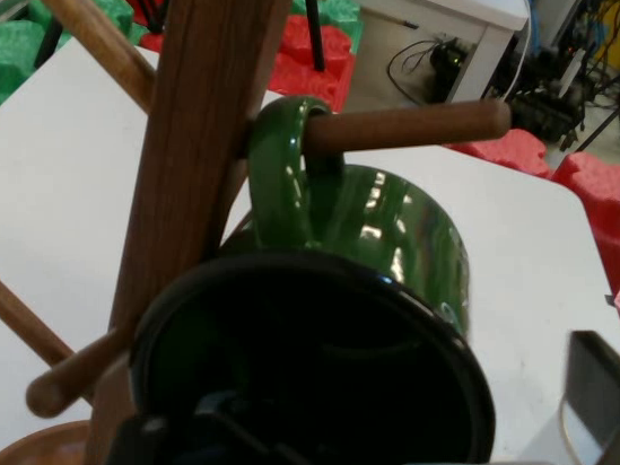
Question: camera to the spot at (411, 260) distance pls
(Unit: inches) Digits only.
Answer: 6.8

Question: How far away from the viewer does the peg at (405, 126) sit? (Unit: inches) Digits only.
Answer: 6.1

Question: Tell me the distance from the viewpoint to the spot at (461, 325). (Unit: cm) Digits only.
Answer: 17.2

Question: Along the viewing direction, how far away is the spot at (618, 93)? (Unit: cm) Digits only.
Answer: 273.5

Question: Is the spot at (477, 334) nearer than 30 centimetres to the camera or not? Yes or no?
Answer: No.

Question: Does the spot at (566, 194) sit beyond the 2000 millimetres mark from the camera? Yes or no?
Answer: No.

